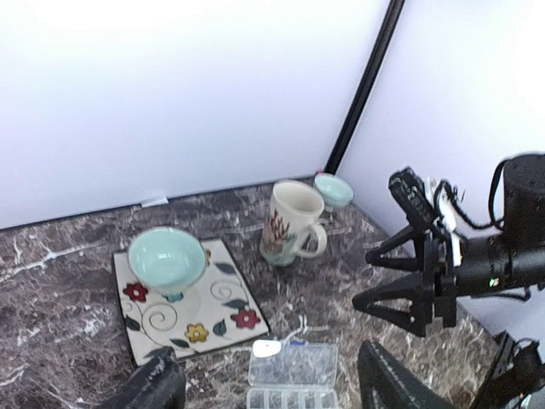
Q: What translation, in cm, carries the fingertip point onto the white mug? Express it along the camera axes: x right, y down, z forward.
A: (5.1, -3.2, 37.8)
